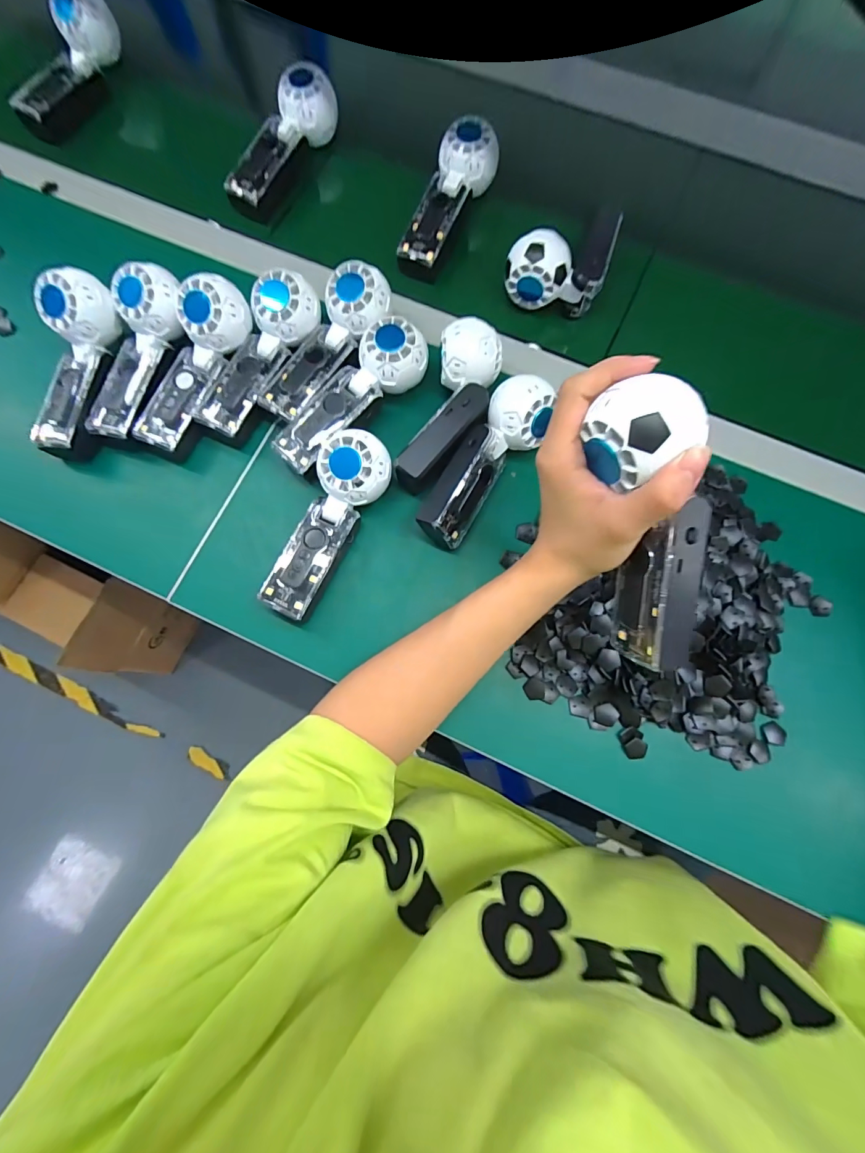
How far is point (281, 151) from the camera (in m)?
0.466
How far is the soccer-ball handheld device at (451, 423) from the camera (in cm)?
39.5
